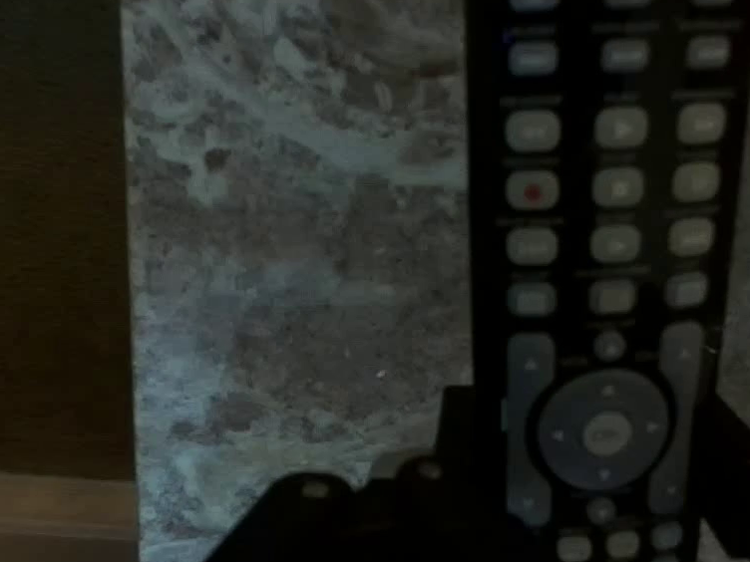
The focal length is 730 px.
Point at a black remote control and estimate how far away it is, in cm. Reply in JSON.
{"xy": [609, 54], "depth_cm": 11.4}
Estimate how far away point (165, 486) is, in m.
0.216
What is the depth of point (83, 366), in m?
0.809
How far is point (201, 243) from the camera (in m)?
0.185
